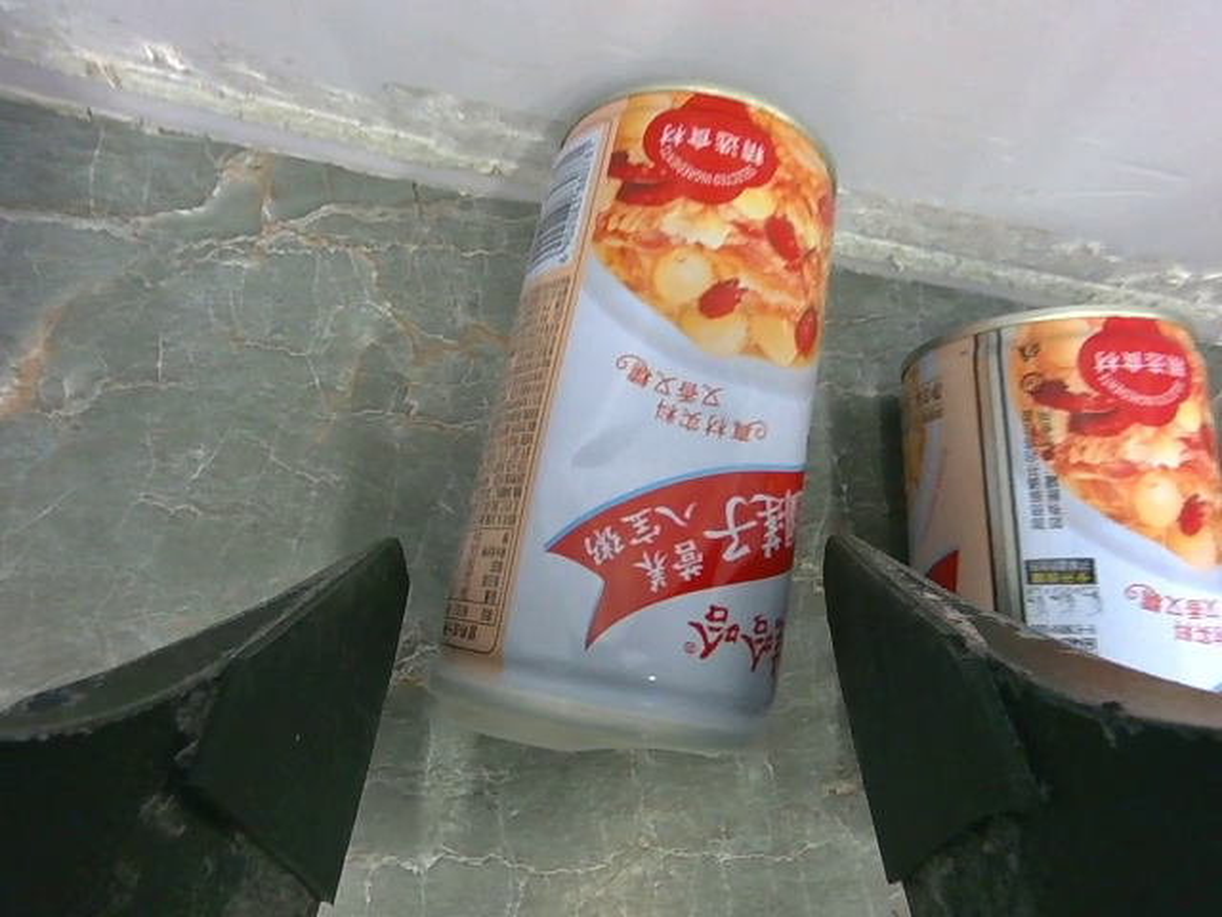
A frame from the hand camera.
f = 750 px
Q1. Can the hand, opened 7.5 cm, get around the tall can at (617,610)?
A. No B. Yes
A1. B

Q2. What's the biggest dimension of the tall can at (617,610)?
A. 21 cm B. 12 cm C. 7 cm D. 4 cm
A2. B

